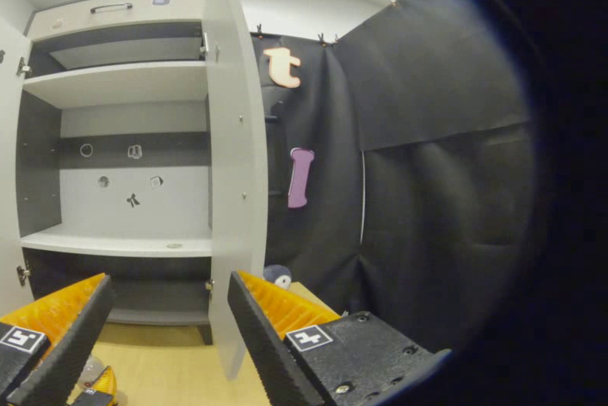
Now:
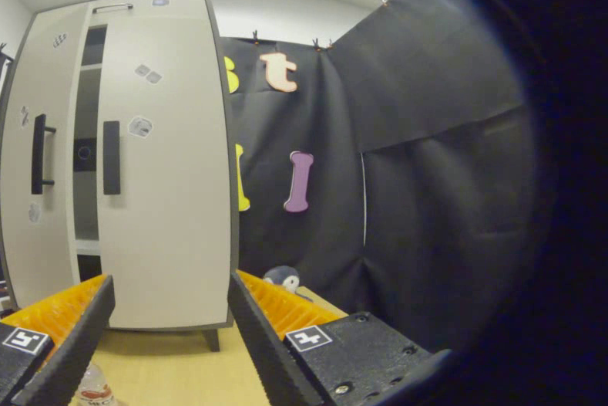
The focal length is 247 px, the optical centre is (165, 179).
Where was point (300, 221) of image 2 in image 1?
[298, 218]
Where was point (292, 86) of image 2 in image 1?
[295, 81]
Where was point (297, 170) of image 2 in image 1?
[297, 167]
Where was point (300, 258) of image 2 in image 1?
[295, 256]
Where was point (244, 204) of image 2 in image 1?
hidden
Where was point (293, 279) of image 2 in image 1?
[285, 278]
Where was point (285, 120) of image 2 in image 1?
[287, 115]
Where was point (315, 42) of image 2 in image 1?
[320, 37]
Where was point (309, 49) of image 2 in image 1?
[314, 43]
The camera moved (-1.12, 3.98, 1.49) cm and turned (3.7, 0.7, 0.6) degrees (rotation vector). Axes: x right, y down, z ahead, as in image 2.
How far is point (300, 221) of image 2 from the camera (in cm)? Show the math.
Match in image 1: (298, 218)
Lens distortion: too large to triangulate
Depth ~ 98.8 cm
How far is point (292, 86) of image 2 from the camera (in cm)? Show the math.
Match in image 1: (295, 81)
Lens distortion: too large to triangulate
Depth ~ 99.3 cm
